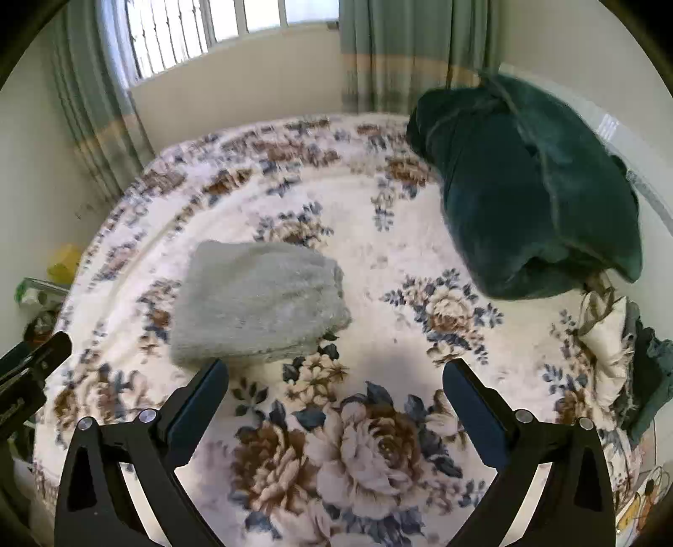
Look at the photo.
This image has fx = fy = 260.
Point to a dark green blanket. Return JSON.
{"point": [534, 189]}
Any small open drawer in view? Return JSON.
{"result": false}
